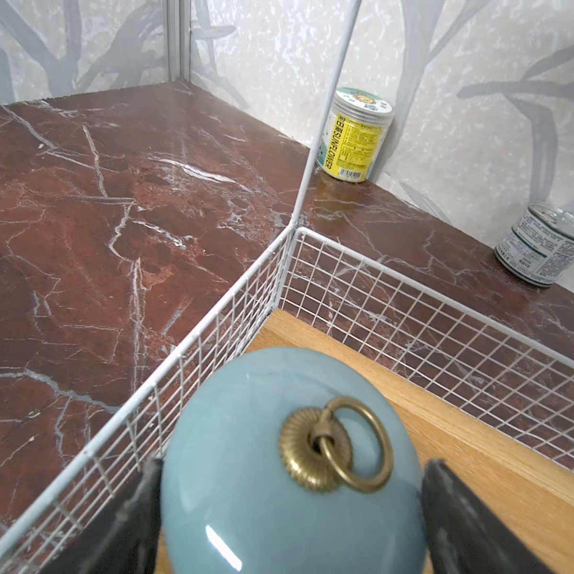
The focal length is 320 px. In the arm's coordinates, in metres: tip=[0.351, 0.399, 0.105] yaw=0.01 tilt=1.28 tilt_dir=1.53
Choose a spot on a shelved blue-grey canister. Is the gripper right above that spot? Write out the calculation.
Shelved blue-grey canister: pixel (256, 515)
Where the gripper would land: (294, 474)
Offset right in the picture ≈ -0.011 m
Offset up in the picture ≈ -0.013 m
Picture right, in the arm's axes = (cos(yaw), sin(yaw)) = (cos(0.01), sin(0.01)) = (1.000, 0.010)
Picture up, in the arm's axes = (-sin(yaw), cos(yaw)) = (-0.010, 1.000)
Move = offset right × picture right + offset up × picture up = -0.011 × (1.000, 0.010) + (-0.013) × (-0.010, 1.000) = (-0.011, -0.013) m
Goal = tip + move = (0.351, 0.399) + (-0.011, -0.013) = (0.340, 0.386) m
Distance to move = √((-0.011)² + (-0.013)²) = 0.017 m
Lined up (within 0.02 m)? 0.017 < 0.02, so yes
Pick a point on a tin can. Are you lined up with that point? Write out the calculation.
Tin can: pixel (549, 237)
Where the gripper would land: (294, 474)
Offset right in the picture ≈ 0.288 m
Offset up in the picture ≈ 0.256 m
Picture right, in the arm's axes = (cos(yaw), sin(yaw)) = (cos(0.01), sin(0.01)) = (1.000, 0.010)
Picture up, in the arm's axes = (-sin(yaw), cos(yaw)) = (-0.010, 1.000)
Move = offset right × picture right + offset up × picture up = 0.288 × (1.000, 0.010) + 0.256 × (-0.010, 1.000) = (0.285, 0.259) m
Goal = tip + move = (0.351, 0.399) + (0.285, 0.259) = (0.636, 0.658) m
Distance to move = √(0.285² + 0.259²) = 0.385 m
Lined up (within 0.02 m)? 0.385 ≥ 0.02, so no
